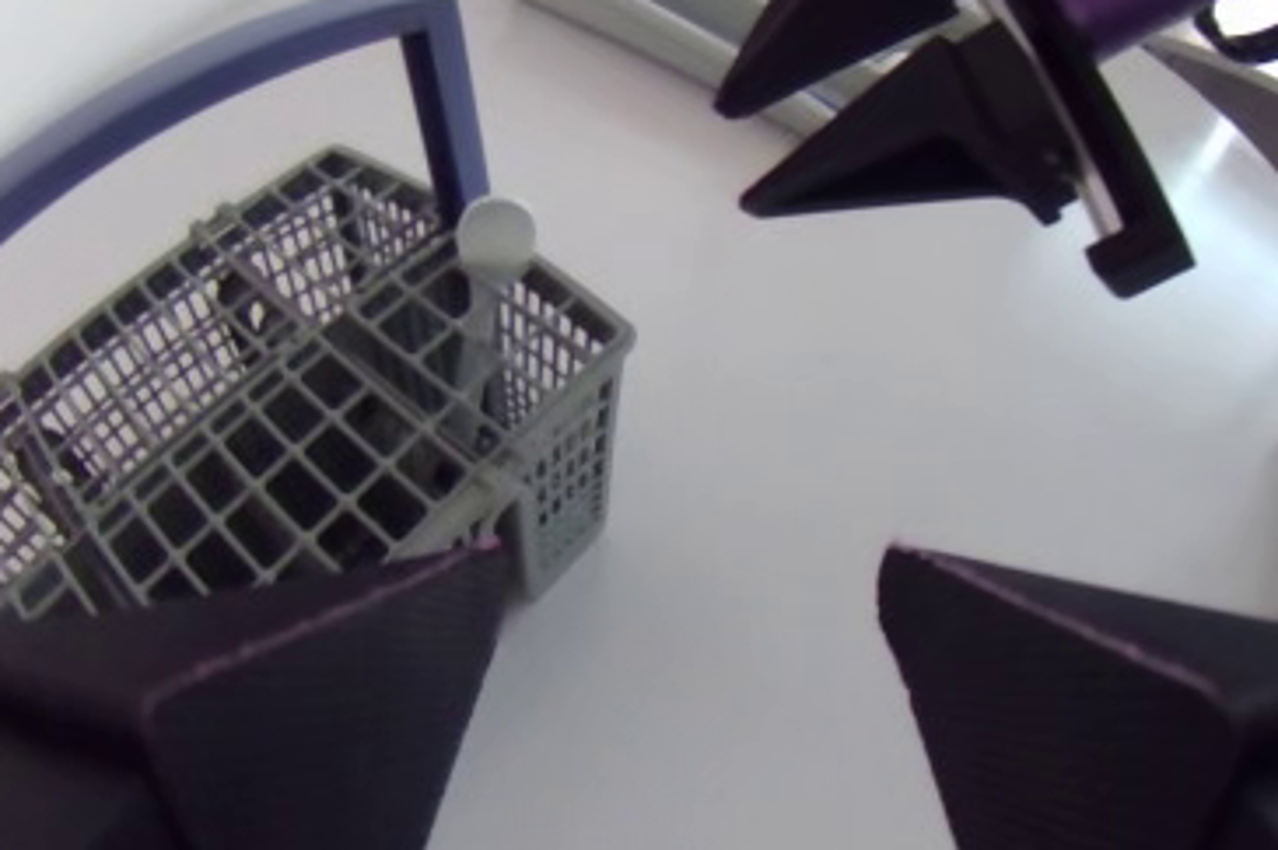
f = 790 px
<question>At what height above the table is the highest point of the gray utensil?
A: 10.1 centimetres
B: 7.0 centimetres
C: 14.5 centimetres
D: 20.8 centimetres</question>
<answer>C: 14.5 centimetres</answer>
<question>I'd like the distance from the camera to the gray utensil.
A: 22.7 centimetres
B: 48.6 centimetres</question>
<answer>A: 22.7 centimetres</answer>
